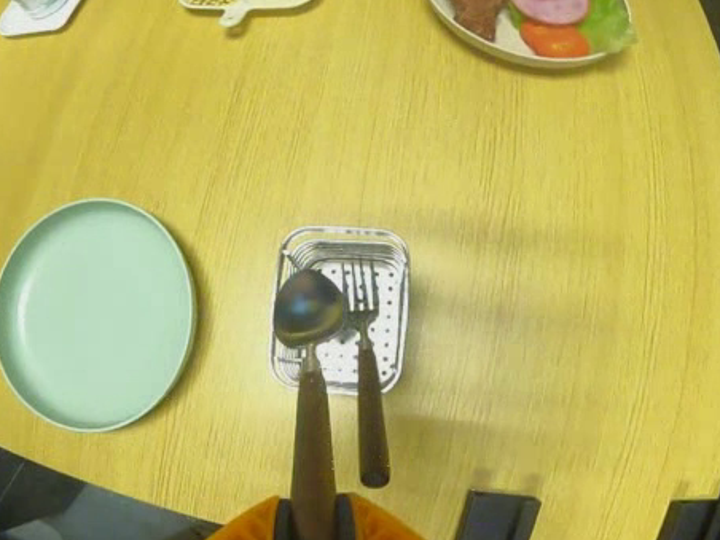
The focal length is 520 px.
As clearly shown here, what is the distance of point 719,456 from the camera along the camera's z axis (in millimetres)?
329

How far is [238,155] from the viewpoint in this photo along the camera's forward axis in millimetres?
439

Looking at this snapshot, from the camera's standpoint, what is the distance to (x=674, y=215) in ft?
1.26

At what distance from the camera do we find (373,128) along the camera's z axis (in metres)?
0.43

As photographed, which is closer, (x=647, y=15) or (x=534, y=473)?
(x=534, y=473)

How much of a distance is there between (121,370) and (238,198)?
0.19 meters

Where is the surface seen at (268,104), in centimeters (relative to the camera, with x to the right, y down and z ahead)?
(-8.0, -17.5, 45.0)

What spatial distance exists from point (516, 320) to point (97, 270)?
0.35 metres

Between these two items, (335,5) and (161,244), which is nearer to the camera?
(161,244)

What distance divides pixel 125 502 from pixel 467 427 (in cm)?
111.7

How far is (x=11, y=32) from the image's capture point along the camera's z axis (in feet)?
1.71

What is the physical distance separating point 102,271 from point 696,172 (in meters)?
0.54

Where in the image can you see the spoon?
(311, 378)

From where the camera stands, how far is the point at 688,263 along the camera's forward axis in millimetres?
372

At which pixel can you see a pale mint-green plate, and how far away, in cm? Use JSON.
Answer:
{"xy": [96, 313], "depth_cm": 41.1}

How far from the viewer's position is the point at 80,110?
18.72 inches

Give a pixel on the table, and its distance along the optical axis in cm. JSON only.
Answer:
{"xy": [483, 233], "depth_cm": 39.7}

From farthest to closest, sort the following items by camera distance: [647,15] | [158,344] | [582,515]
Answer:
[647,15] → [158,344] → [582,515]

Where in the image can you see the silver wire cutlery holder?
[344,308]

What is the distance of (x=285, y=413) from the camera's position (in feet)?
1.25

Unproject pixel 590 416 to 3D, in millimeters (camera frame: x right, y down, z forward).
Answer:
(176, 122, 353)
